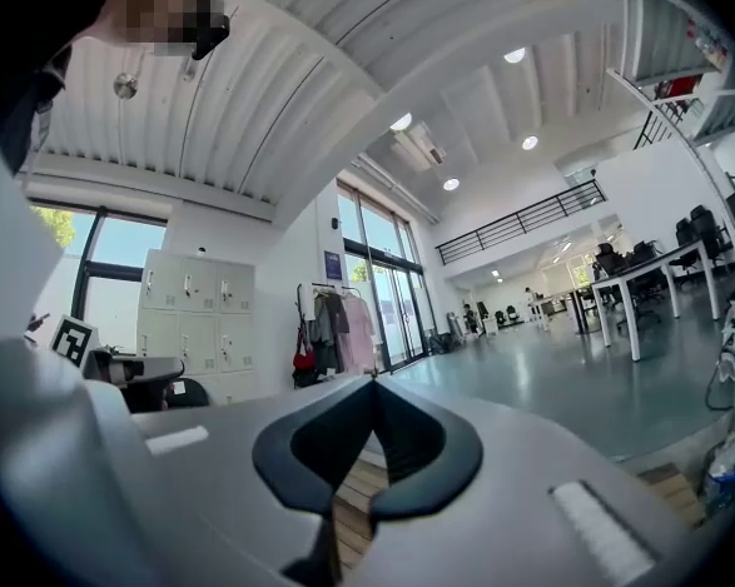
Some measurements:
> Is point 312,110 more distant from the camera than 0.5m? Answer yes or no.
Yes.
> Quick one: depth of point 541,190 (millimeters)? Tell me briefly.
In camera coordinates, point 541,190 has a depth of 4111mm.
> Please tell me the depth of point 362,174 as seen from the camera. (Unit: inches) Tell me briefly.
Relative to the camera, point 362,174 sits at a depth of 174.6in.
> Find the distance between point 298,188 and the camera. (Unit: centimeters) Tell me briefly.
From the viewpoint of this photo, point 298,188 is 182.9cm away.
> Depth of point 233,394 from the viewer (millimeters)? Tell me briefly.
The depth of point 233,394 is 1161mm.
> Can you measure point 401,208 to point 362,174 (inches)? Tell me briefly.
Point 401,208 and point 362,174 are 70.7in apart.
